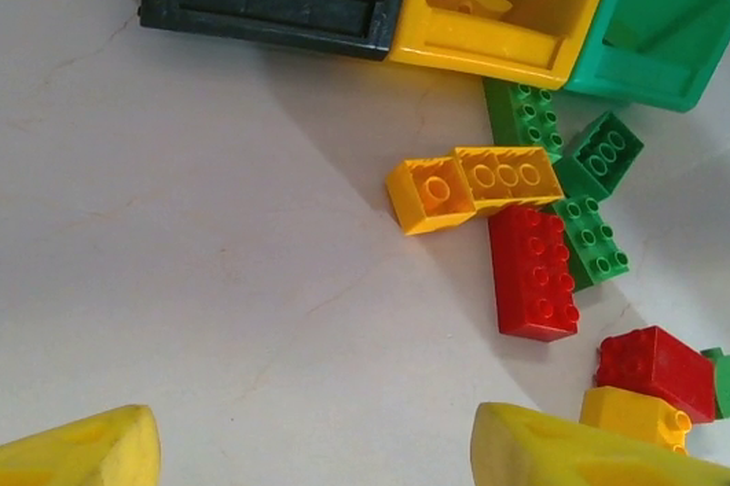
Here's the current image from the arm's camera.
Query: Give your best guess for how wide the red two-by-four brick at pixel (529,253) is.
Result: 3.5 cm.
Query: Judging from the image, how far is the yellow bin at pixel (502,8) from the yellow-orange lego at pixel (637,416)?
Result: 23.0 cm.
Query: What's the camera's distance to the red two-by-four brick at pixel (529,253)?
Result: 26.2 cm.
